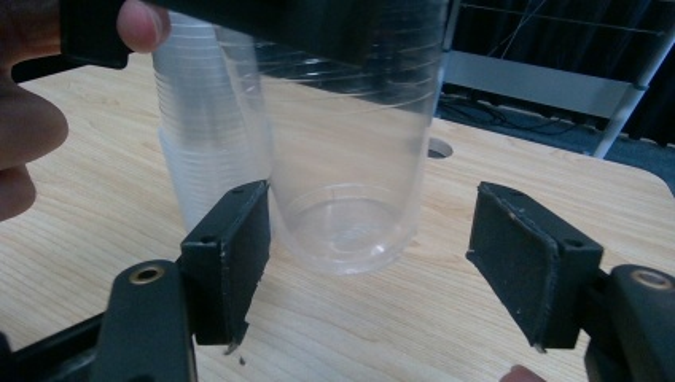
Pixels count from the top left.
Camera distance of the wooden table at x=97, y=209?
It's roughly 289 mm from the lens.

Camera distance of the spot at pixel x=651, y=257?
It's roughly 285 mm from the lens.

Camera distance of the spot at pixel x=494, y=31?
It's roughly 1770 mm from the lens.

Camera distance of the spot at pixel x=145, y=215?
It's roughly 287 mm from the lens.

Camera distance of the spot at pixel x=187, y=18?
It's roughly 166 mm from the lens.

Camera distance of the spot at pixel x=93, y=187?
It's roughly 311 mm from the lens.

